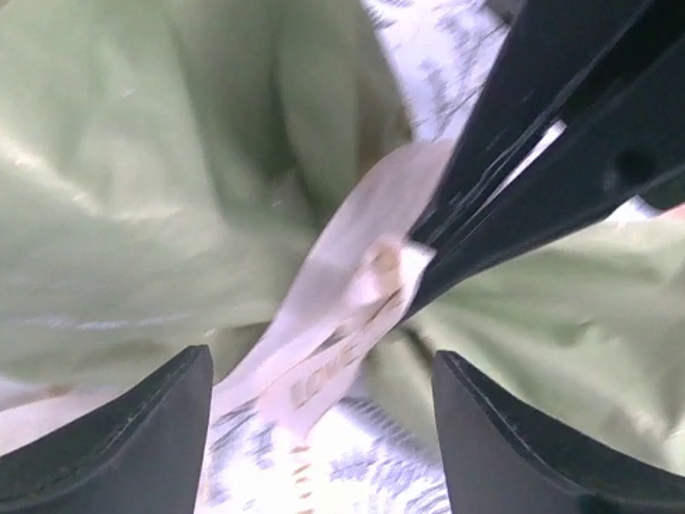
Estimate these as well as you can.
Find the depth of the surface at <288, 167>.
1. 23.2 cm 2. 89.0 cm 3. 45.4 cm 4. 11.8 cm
1
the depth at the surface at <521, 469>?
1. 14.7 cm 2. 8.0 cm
2
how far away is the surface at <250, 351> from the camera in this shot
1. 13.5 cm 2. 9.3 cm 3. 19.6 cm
3
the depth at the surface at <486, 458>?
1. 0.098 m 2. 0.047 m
1
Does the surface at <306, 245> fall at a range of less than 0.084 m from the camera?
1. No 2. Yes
1
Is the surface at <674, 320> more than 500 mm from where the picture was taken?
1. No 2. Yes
1
